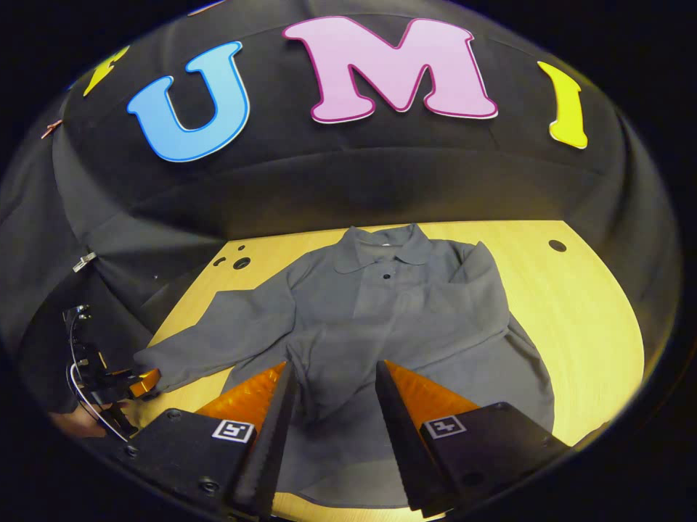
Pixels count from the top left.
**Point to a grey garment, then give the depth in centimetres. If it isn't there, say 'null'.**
<398, 319>, 32cm

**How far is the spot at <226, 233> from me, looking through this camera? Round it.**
64cm

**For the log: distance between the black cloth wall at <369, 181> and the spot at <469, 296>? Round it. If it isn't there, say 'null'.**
34cm

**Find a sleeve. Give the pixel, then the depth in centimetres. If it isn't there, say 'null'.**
<210, 341>, 35cm

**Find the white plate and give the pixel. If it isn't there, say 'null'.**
null

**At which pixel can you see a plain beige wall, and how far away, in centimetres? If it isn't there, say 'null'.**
null

